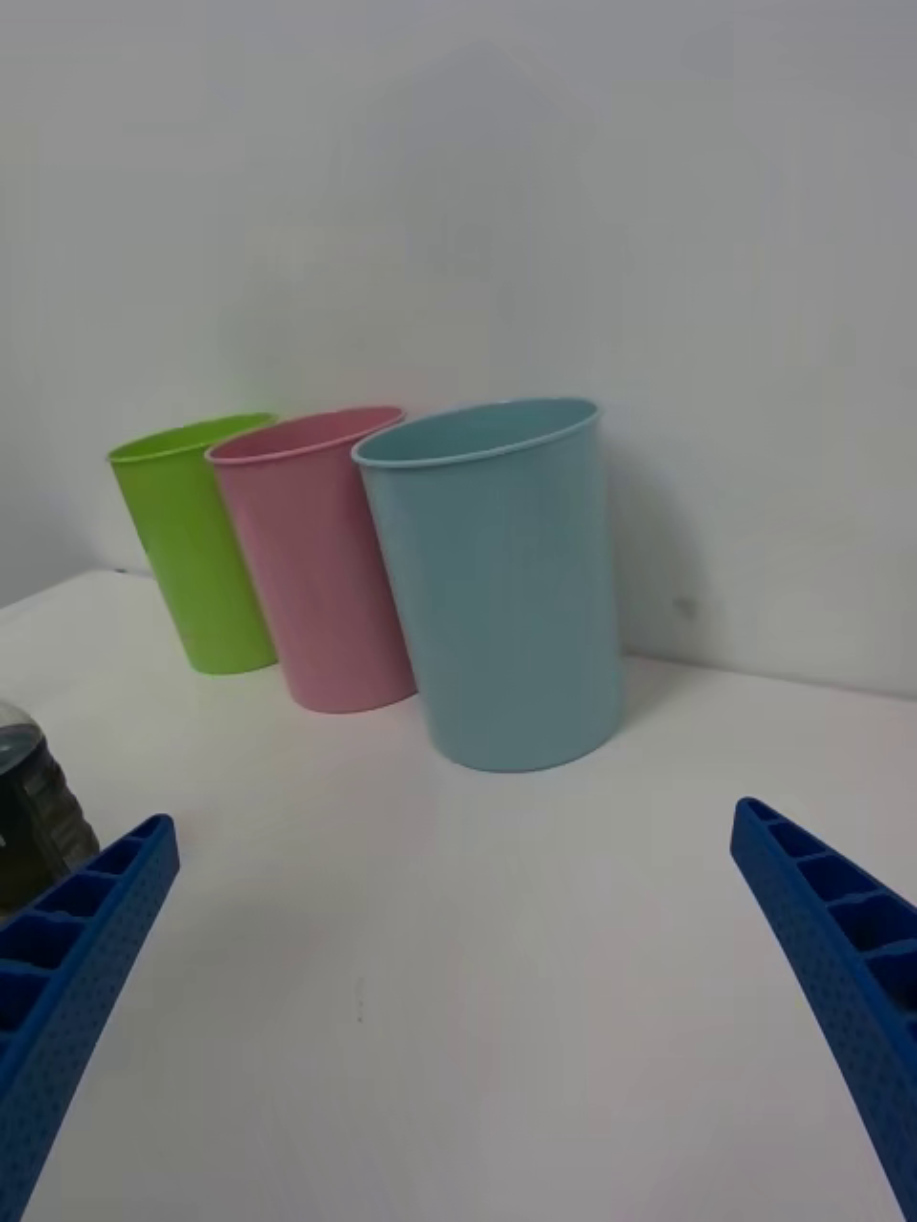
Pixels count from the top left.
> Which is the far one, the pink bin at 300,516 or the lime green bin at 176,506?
lime green bin
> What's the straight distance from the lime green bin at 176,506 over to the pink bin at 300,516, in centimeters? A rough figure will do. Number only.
17
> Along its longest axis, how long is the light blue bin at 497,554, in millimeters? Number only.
262
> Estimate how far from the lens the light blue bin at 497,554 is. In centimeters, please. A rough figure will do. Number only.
44
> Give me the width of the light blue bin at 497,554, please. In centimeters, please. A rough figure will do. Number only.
14
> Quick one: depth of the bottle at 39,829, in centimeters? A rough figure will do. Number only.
42
